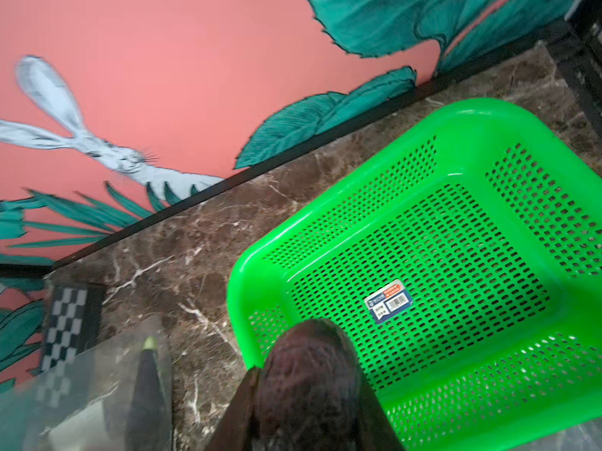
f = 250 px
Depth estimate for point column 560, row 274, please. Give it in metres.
About 0.274 metres.

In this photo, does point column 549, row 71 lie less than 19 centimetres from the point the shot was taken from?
No.

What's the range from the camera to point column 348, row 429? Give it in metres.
About 0.069 metres.

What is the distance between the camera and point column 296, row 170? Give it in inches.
About 17.1 inches.

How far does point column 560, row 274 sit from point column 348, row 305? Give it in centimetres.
About 23.5 centimetres.

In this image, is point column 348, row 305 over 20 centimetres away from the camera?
Yes.

